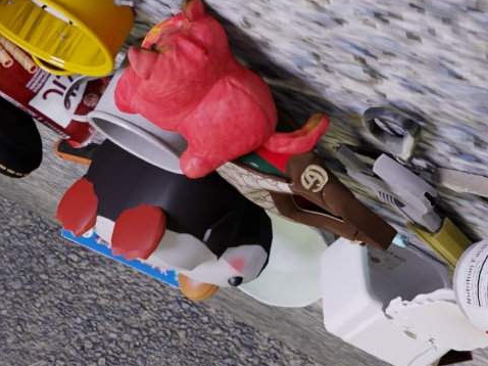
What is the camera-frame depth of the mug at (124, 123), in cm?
69.7
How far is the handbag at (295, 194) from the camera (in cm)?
66.8
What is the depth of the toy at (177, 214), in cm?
80.2
